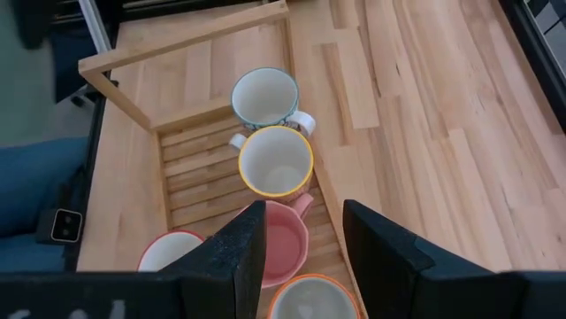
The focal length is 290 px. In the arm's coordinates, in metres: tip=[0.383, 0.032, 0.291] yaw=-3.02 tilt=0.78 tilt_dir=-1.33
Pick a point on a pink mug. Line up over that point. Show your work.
Pink mug: pixel (286, 230)
Going straight down, the gripper lands at: (317, 265)
Error right in the picture ≈ -0.040 m
Error up in the picture ≈ 0.044 m
Picture right, in the arm's axes = (cos(yaw), sin(yaw)) = (cos(-3.02), sin(-3.02)) = (-0.993, -0.121)
Picture up, in the arm's axes = (-sin(yaw), cos(yaw)) = (0.121, -0.993)
Move = error right × picture right + error up × picture up = -0.040 × (-0.993, -0.121) + 0.044 × (0.121, -0.993) = (0.045, -0.039) m
Goal = tip + move = (0.383, 0.032) + (0.045, -0.039) = (0.428, -0.007) m
Distance to move = √(0.045² + (-0.039)²) = 0.060 m
Already lined up (within 0.02 m)? 0.060 ≥ 0.02, so no
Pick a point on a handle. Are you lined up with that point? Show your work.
Handle: pixel (299, 118)
Going straight down, the gripper lands at: (317, 265)
Error right in the picture ≈ -0.012 m
Error up in the picture ≈ 0.163 m
Picture right, in the arm's axes = (cos(yaw), sin(yaw)) = (cos(-3.02), sin(-3.02)) = (-0.993, -0.121)
Picture up, in the arm's axes = (-sin(yaw), cos(yaw)) = (0.121, -0.993)
Move = error right × picture right + error up × picture up = -0.012 × (-0.993, -0.121) + 0.163 × (0.121, -0.993) = (0.032, -0.160) m
Goal = tip + move = (0.383, 0.032) + (0.032, -0.160) = (0.415, -0.128) m
Distance to move = √(0.032² + (-0.160)²) = 0.163 m
Lined up (within 0.02 m)? 0.163 ≥ 0.02, so no
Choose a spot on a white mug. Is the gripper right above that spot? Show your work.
White mug: pixel (266, 89)
Going straight down, the gripper lands at: (317, 265)
Error right in the picture ≈ -0.057 m
Error up in the picture ≈ 0.221 m
Picture right, in the arm's axes = (cos(yaw), sin(yaw)) = (cos(-3.02), sin(-3.02)) = (-0.993, -0.121)
Picture up, in the arm's axes = (-sin(yaw), cos(yaw)) = (0.121, -0.993)
Move = error right × picture right + error up × picture up = -0.057 × (-0.993, -0.121) + 0.221 × (0.121, -0.993) = (0.083, -0.213) m
Goal = tip + move = (0.383, 0.032) + (0.083, -0.213) = (0.466, -0.181) m
Distance to move = √(0.083² + (-0.213)²) = 0.229 m
Lined up (within 0.02 m)? 0.229 ≥ 0.02, so no
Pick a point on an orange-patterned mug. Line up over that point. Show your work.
Orange-patterned mug: pixel (276, 159)
Going straight down, the gripper lands at: (317, 265)
Error right in the picture ≈ -0.050 m
Error up in the picture ≈ 0.137 m
Picture right, in the arm's axes = (cos(yaw), sin(yaw)) = (cos(-3.02), sin(-3.02)) = (-0.993, -0.121)
Picture up, in the arm's axes = (-sin(yaw), cos(yaw)) = (0.121, -0.993)
Move = error right × picture right + error up × picture up = -0.050 × (-0.993, -0.121) + 0.137 × (0.121, -0.993) = (0.066, -0.130) m
Goal = tip + move = (0.383, 0.032) + (0.066, -0.130) = (0.449, -0.098) m
Distance to move = √(0.066² + (-0.130)²) = 0.146 m
Already lined up (within 0.02 m)? 0.146 ≥ 0.02, so no
